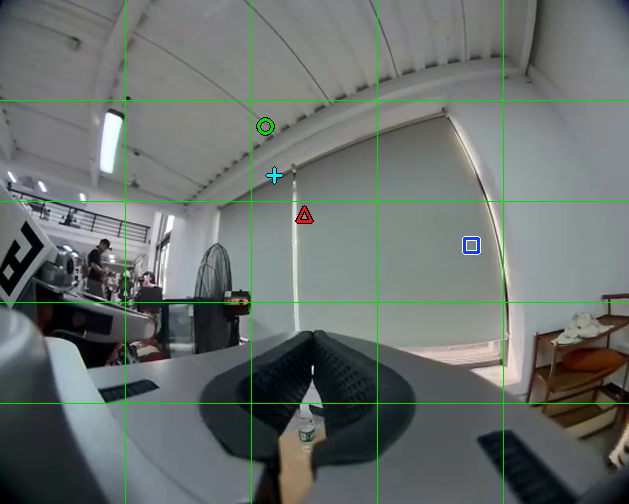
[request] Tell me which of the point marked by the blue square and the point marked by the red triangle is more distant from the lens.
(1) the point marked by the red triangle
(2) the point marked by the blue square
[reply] (1)
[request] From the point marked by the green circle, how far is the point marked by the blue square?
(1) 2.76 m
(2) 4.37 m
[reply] (1)
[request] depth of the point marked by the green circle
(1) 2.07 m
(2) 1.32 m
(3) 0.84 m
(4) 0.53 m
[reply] (1)
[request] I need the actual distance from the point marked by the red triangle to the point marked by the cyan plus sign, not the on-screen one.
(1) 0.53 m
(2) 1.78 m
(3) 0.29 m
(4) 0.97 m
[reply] (4)
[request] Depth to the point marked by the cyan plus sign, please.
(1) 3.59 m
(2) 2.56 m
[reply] (2)
